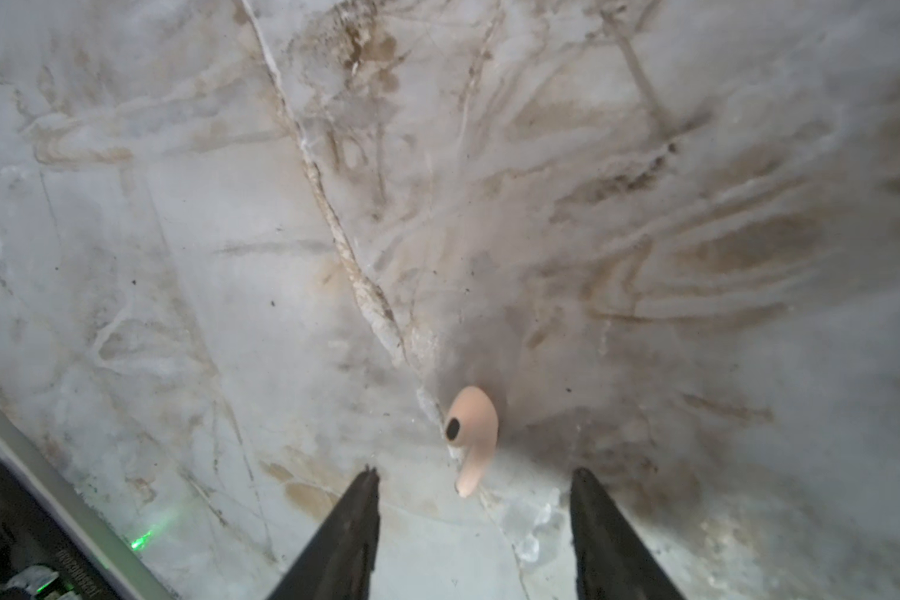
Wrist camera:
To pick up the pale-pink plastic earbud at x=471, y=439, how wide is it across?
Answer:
1.5 centimetres
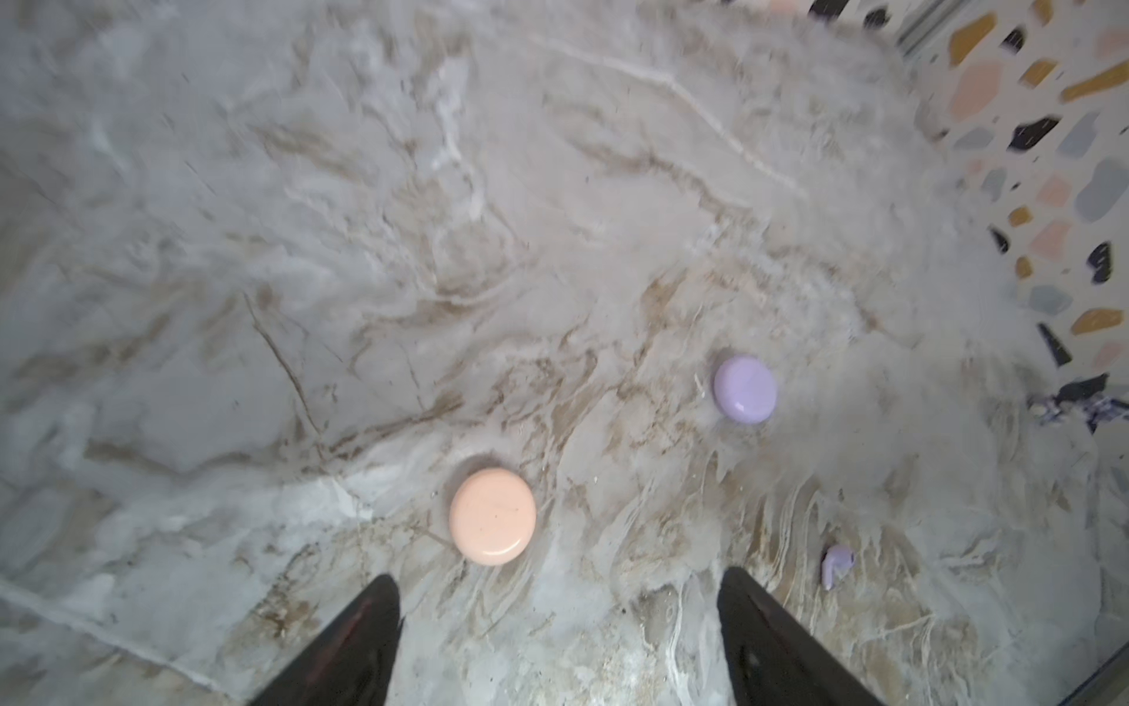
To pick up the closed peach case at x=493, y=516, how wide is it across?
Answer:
4.9 centimetres
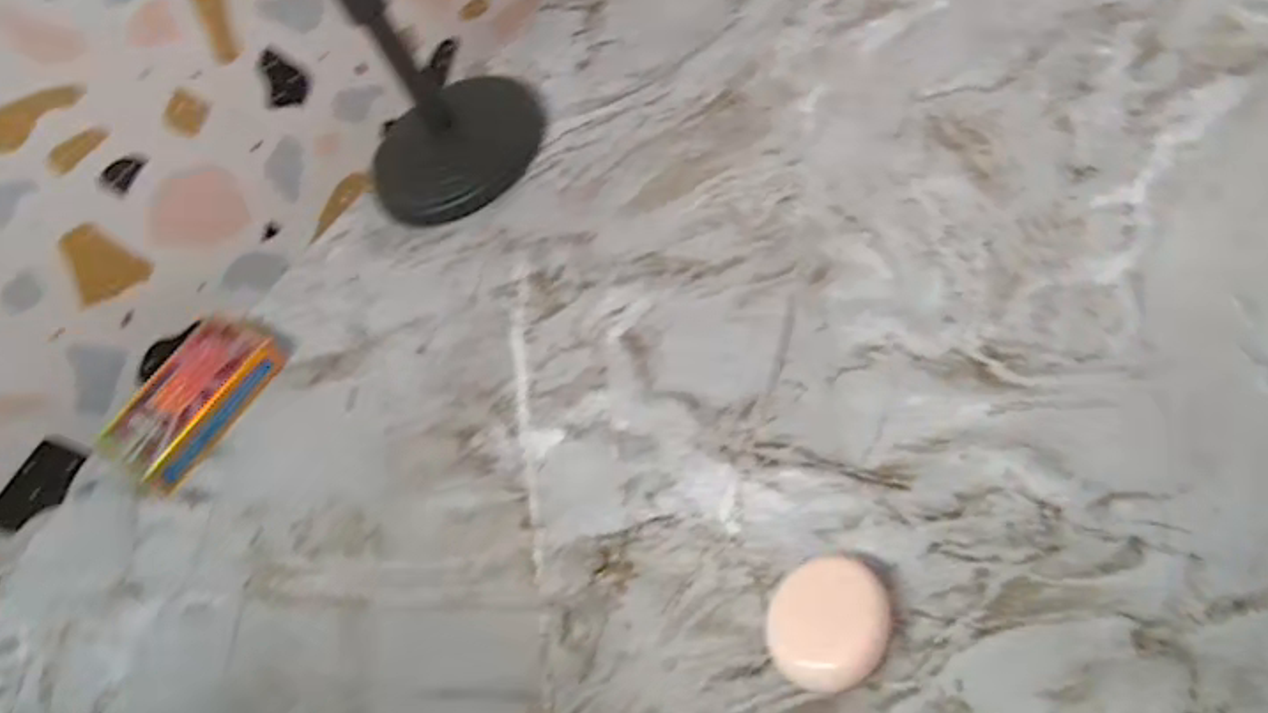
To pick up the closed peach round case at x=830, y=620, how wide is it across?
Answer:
5.2 centimetres
